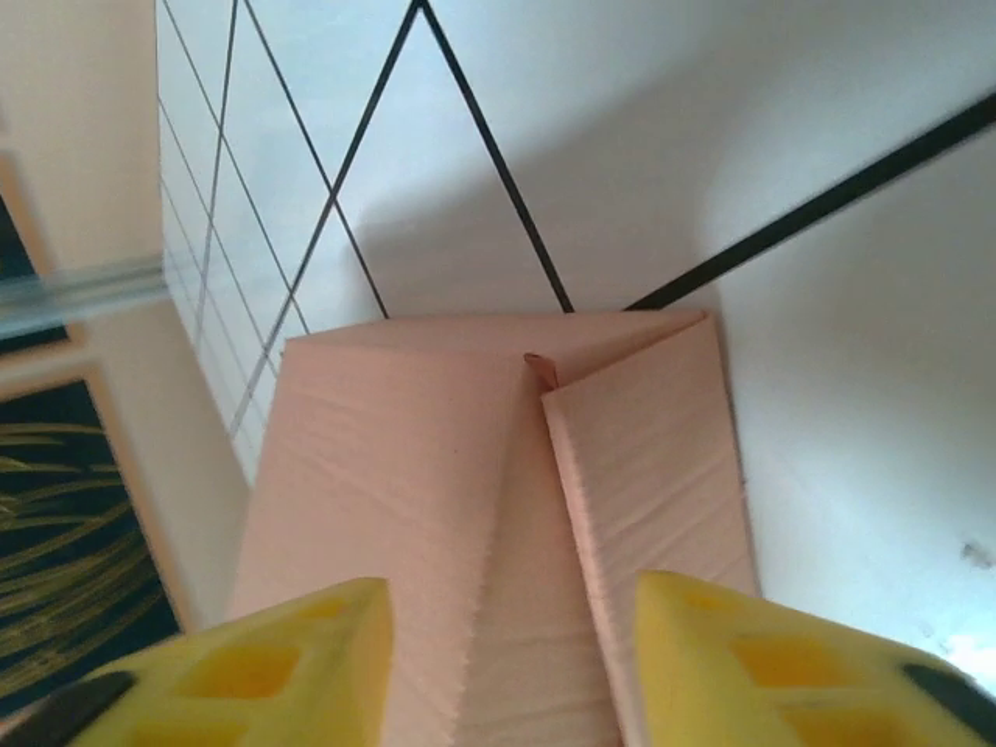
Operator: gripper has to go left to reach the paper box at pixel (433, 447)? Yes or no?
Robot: yes
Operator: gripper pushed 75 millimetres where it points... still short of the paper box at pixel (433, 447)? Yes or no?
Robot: no
